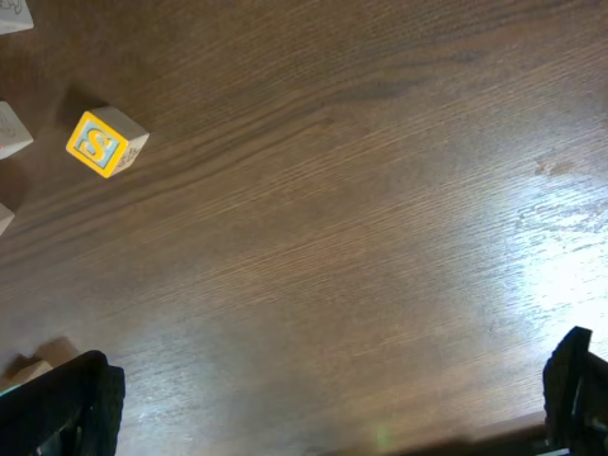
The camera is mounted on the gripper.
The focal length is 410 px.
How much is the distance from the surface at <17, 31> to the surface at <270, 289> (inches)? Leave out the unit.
9.4
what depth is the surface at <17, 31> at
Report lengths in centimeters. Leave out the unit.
26.1
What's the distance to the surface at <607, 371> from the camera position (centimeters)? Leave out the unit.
7.7
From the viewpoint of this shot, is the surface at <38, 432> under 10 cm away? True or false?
true
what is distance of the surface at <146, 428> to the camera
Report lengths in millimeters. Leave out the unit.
388
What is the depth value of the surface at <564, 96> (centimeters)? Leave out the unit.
24.9
